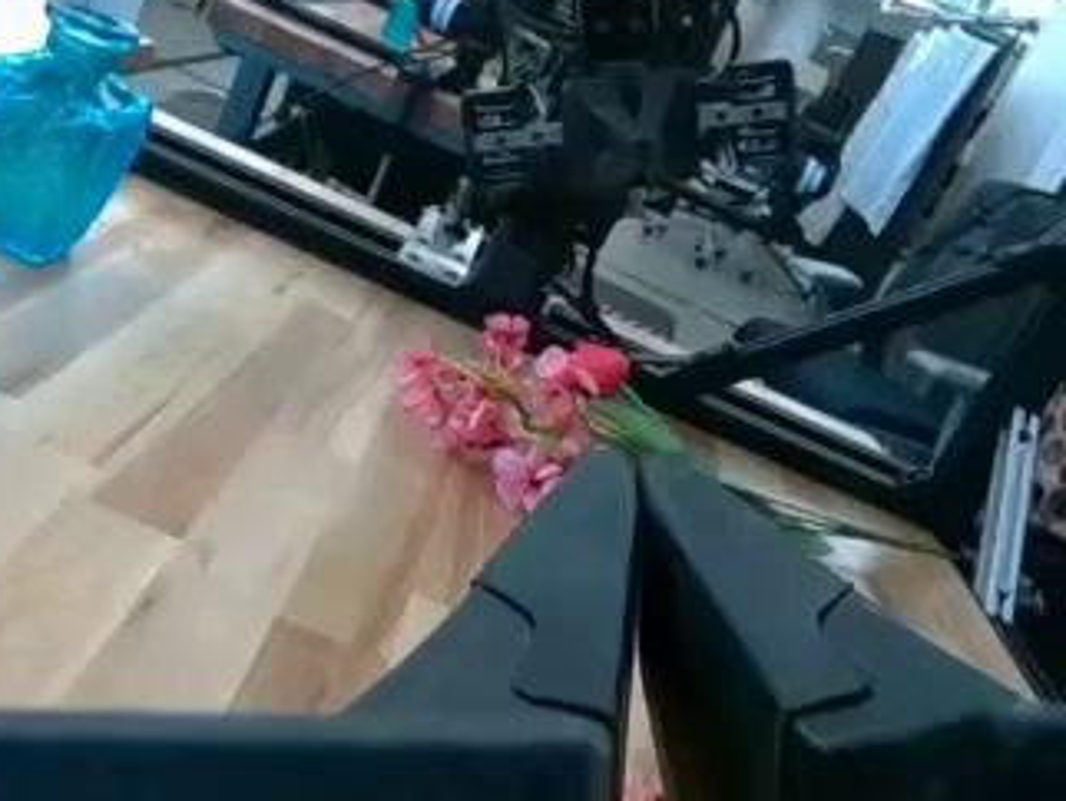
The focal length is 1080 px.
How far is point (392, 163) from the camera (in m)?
1.83
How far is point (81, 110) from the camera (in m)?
0.53
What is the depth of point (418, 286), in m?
0.76
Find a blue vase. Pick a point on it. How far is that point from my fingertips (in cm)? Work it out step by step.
Where the fingertips would meet: at (642, 507), depth: about 11.0 cm
Blue vase: at (61, 117), depth: about 52.5 cm
Ahead = object depth - fingertip depth = 52.5 - 11.0 = 41.5 cm
Right of the fingertips: about -24.7 cm
Down from the fingertips: about -11.9 cm
Distance = sqrt(ahead^2 + right^2 + down^2) = sqrt(41.5^2 + (-24.7)^2 + (-11.9)^2) = 49.7 cm
